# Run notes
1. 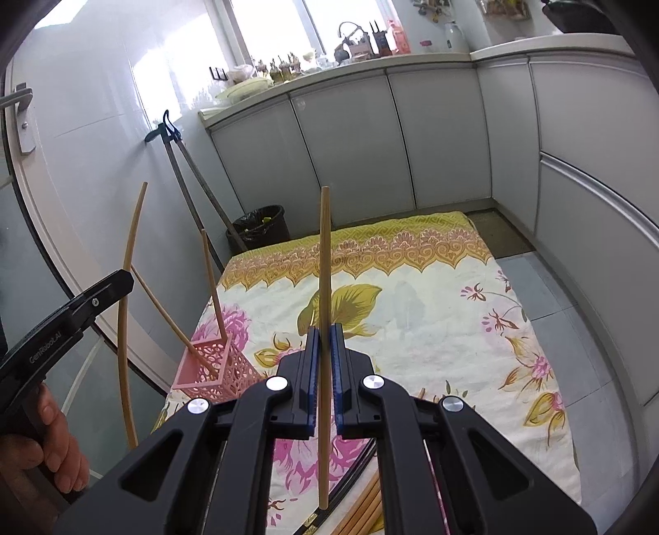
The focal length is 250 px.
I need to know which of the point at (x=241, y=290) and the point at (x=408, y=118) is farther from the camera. the point at (x=408, y=118)
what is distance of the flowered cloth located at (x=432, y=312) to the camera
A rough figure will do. around 351 millimetres
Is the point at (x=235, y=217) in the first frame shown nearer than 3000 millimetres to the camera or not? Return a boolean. true
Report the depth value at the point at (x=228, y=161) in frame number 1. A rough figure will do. around 1033 millimetres
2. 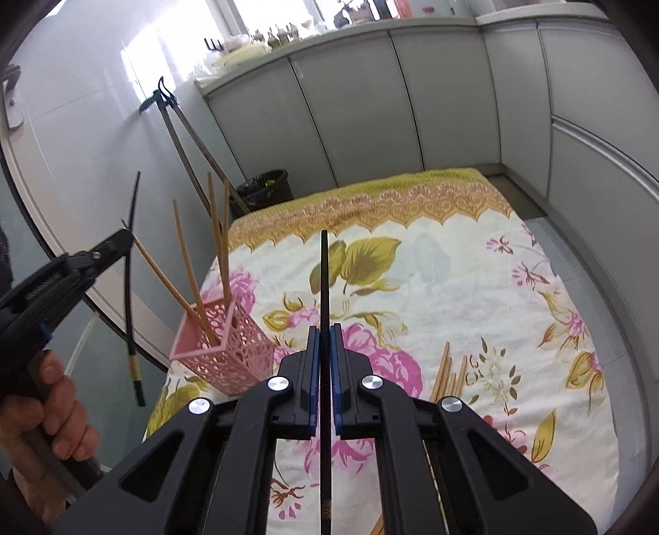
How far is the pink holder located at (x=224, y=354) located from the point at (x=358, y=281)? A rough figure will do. around 206 millimetres
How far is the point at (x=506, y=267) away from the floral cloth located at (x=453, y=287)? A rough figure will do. around 87 millimetres
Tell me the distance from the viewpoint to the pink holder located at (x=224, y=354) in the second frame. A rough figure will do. around 215 millimetres
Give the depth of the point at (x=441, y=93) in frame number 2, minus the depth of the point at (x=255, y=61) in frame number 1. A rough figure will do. -418 millimetres
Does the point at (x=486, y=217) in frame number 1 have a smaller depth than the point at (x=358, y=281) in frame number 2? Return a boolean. false
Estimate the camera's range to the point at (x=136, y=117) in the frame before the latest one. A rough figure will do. around 537 millimetres
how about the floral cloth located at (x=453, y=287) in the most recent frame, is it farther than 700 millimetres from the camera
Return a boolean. false
